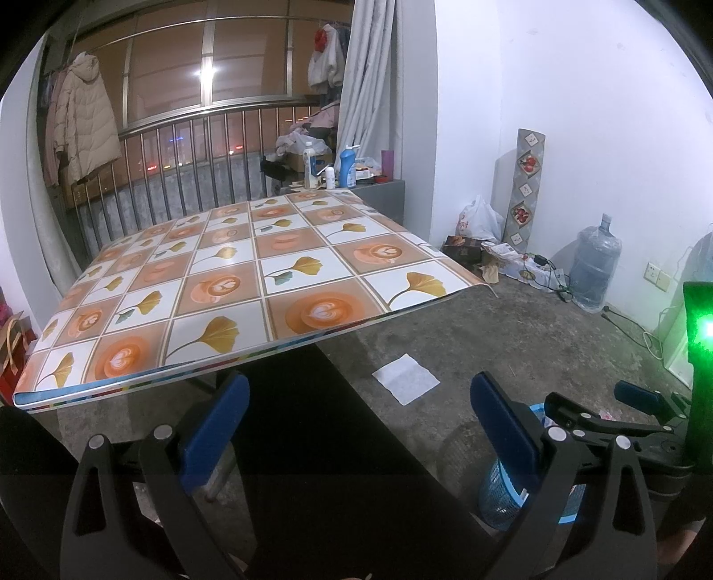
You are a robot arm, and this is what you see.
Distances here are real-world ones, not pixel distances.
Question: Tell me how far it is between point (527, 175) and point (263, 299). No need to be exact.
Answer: ~1504 mm

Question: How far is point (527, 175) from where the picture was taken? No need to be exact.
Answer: ~1150 mm

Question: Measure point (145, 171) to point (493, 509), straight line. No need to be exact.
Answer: ~2806 mm

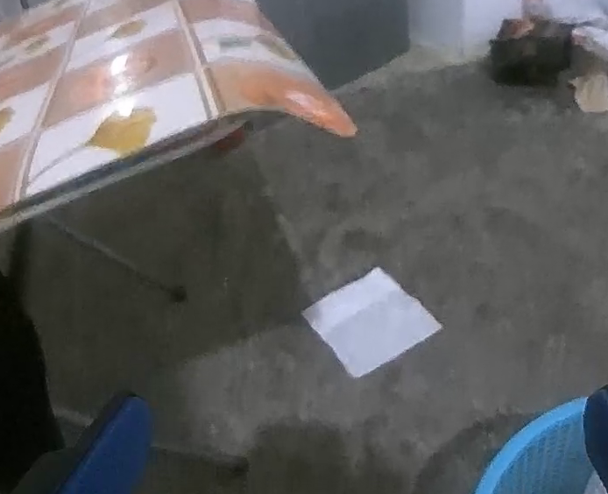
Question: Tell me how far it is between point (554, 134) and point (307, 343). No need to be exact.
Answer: ~696 mm

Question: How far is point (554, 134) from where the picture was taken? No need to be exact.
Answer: ~1024 mm

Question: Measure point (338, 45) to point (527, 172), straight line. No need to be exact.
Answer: ~578 mm

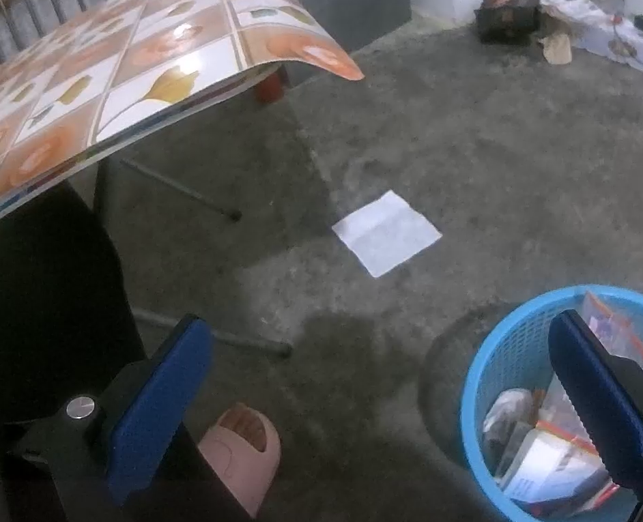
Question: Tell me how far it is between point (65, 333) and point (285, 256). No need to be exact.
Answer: ~550 mm

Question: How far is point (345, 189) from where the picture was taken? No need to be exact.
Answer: ~830 mm

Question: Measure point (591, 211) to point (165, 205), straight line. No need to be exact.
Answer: ~908 mm

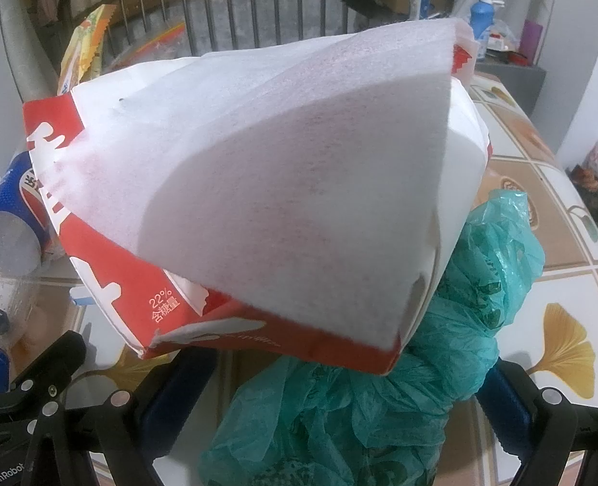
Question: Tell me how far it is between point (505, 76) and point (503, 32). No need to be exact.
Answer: ~280 mm

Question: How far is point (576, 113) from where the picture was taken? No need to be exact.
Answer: ~642 mm

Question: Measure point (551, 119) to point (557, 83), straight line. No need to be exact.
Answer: ~157 mm

